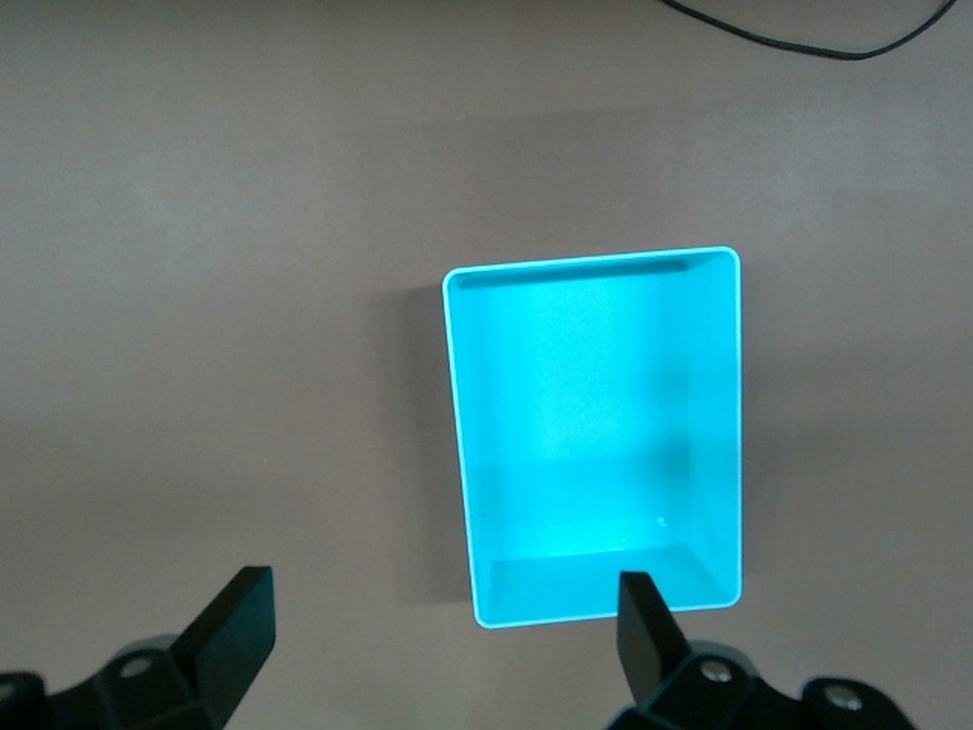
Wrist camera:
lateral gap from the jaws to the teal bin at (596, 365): 0.122 metres right
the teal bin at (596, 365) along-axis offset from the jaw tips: 0.430 metres
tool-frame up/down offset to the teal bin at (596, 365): 0.012 metres up
